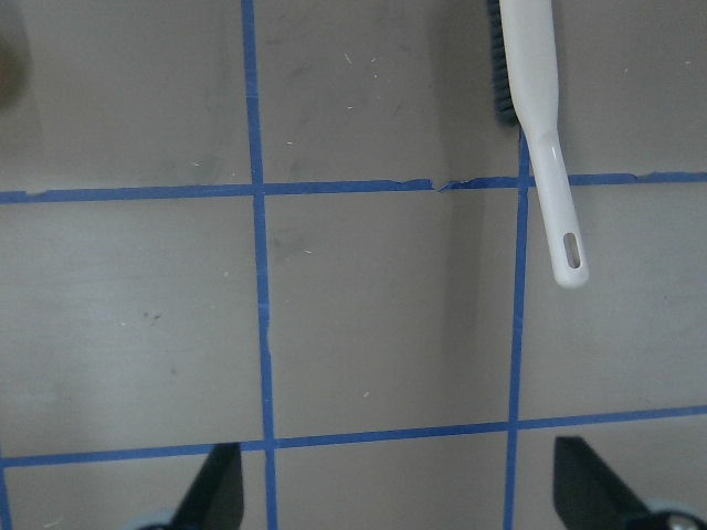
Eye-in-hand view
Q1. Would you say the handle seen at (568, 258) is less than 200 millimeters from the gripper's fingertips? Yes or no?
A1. No

